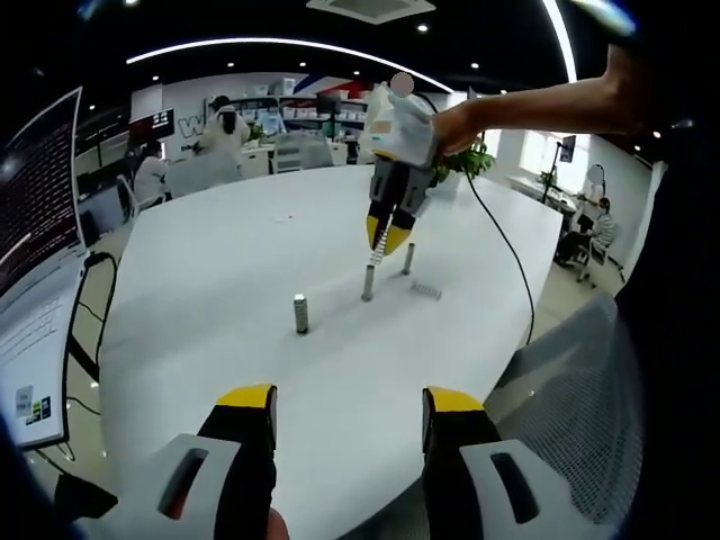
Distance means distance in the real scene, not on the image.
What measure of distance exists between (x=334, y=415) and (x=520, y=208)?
1.333 metres

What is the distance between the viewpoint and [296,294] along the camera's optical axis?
36.3cm

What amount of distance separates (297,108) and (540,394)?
245.43 inches

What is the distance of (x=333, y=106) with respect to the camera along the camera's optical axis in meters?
3.373

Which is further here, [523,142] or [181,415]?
[523,142]

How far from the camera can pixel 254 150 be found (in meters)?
2.564

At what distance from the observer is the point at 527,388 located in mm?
221

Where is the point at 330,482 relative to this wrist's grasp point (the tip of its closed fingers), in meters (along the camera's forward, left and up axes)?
(0.041, 0.025, -0.123)

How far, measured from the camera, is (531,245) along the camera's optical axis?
618mm

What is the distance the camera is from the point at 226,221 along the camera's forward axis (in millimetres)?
587

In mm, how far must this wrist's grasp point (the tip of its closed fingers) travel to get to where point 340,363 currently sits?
158

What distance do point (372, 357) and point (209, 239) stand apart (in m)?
0.476

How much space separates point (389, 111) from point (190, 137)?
6179mm

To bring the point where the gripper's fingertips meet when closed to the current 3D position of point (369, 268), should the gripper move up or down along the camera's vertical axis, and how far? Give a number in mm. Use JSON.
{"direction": "up", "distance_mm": 75}

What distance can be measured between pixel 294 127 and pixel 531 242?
18.748 feet

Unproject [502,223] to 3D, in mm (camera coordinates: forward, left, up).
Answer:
(743, -549, 211)

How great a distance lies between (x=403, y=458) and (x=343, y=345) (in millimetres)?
154

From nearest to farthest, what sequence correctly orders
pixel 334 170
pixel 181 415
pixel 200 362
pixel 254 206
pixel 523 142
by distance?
1. pixel 181 415
2. pixel 200 362
3. pixel 254 206
4. pixel 334 170
5. pixel 523 142

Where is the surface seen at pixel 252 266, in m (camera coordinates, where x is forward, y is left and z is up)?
(0.417, 0.190, 0.027)

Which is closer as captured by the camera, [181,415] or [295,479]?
[295,479]

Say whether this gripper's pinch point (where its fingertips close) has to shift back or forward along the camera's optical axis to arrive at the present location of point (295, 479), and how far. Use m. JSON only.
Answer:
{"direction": "forward", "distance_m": 0.039}

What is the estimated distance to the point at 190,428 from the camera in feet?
0.564

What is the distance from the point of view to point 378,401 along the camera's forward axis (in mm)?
231

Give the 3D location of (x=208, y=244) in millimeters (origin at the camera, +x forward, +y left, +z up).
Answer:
(475, 337, 83)

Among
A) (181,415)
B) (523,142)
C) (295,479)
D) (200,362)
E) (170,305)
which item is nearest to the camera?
(295,479)

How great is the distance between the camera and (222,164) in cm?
110.9

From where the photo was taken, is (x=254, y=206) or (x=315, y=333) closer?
(x=315, y=333)
